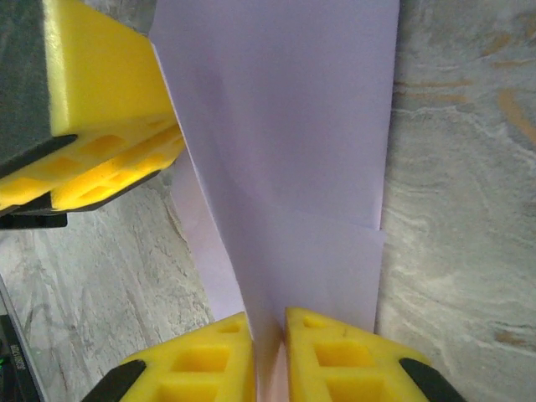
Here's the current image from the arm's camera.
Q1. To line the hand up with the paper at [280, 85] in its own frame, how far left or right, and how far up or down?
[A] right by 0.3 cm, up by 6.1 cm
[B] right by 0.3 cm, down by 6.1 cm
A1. A

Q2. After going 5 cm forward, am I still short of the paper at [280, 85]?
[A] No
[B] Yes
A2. A

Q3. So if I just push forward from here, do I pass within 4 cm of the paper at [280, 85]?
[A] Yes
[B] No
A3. B

